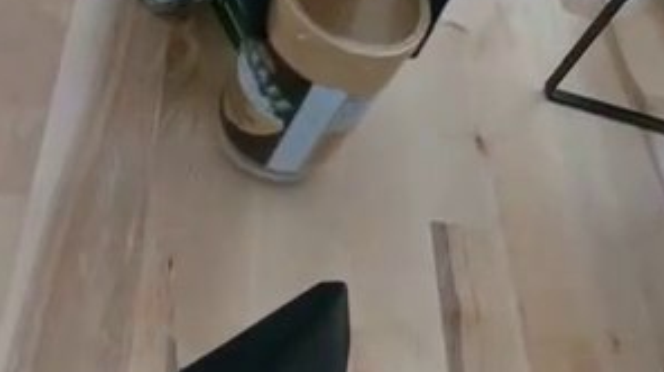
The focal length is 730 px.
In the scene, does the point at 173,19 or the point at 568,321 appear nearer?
the point at 568,321

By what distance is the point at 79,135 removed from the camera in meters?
0.335

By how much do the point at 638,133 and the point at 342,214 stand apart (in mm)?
241

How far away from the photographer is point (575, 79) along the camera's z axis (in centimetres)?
48.2

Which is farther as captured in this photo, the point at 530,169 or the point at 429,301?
the point at 530,169

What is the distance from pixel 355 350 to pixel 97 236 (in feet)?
0.379

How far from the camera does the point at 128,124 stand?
0.346m

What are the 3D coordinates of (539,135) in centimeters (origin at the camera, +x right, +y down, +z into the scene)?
(12.9, -3.1, 43.7)

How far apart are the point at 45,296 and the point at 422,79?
0.235m

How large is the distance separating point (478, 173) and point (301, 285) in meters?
0.132

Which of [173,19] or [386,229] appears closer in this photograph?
[386,229]

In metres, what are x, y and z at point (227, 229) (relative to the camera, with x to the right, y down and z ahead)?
(-0.044, 0.019, 0.332)

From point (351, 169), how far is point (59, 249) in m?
0.139

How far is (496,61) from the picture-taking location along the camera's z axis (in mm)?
463

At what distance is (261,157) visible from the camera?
321 mm

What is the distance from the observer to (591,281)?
385 millimetres

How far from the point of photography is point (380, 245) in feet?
1.161

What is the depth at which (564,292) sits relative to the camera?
1.231 feet

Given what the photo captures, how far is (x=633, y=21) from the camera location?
55.4 cm

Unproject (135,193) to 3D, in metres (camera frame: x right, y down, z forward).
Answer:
(-0.081, 0.003, 0.328)

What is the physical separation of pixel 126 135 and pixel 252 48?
84 mm

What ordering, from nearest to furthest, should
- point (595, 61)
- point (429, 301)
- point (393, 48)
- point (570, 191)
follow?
1. point (393, 48)
2. point (429, 301)
3. point (570, 191)
4. point (595, 61)

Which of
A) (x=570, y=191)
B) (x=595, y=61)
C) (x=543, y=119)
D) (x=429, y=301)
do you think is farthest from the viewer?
(x=595, y=61)
